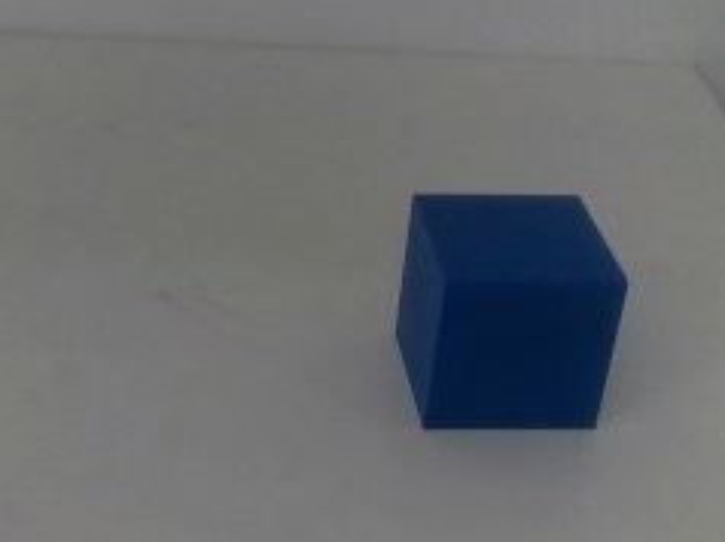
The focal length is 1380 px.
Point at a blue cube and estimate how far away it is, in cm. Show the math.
Pixel: (507, 306)
Endpoints: (511, 196), (511, 427)
Apparent size = 427 - 196 = 231 px
Actual size ~ 6.9 cm
Distance from the camera = focal length * actual size / apparent size = 1380 * 6.9 / 231 = 41.2 cm
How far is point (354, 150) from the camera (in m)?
0.560
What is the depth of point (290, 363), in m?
0.431
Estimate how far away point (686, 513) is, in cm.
38.5
